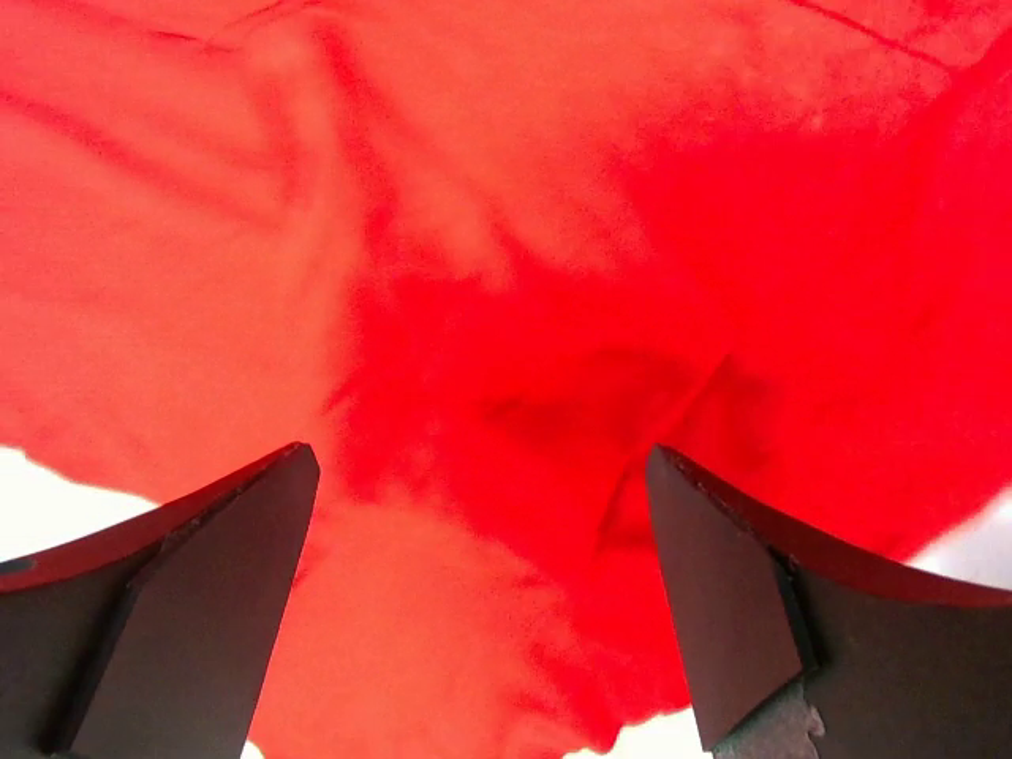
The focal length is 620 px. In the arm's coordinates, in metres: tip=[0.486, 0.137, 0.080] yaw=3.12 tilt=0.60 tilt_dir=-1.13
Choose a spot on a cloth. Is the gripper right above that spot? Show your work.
Cloth: pixel (490, 249)
Where the gripper would land: (546, 371)
Error right in the picture ≈ -0.020 m
Error up in the picture ≈ 0.041 m
Picture right, in the arm's axes = (cos(yaw), sin(yaw)) = (cos(3.12), sin(3.12)) = (-1.000, 0.022)
Picture up, in the arm's axes = (-sin(yaw), cos(yaw)) = (-0.022, -1.000)
Move = error right × picture right + error up × picture up = -0.020 × (-1.000, 0.022) + 0.041 × (-0.022, -1.000) = (0.019, -0.041) m
New position = tip + move = (0.486, 0.137) + (0.019, -0.041) = (0.505, 0.096) m
Distance to move = √(0.019² + (-0.041)²) = 0.045 m
Lined up (within 0.02 m)? 0.045 ≥ 0.02, so no
